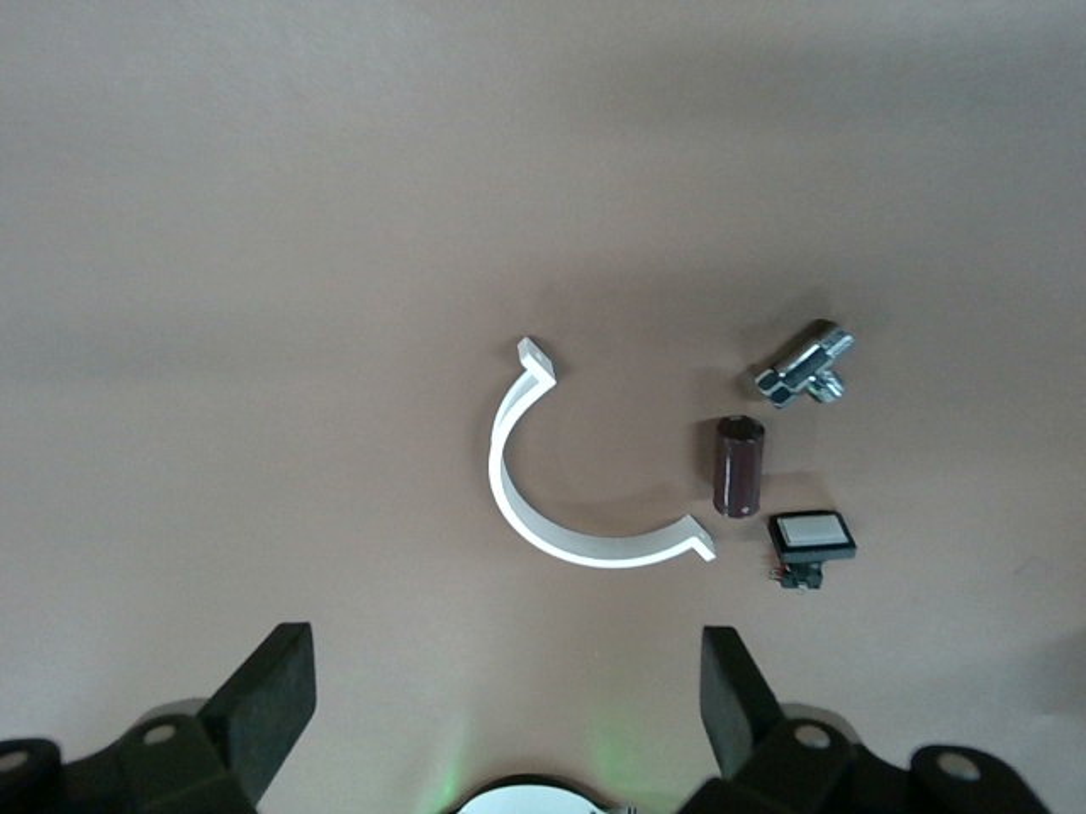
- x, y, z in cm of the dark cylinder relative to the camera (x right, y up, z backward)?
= (11.8, -1.4, -40.2)
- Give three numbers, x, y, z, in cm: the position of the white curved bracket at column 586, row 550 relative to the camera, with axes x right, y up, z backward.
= (2.6, -9.4, -45.4)
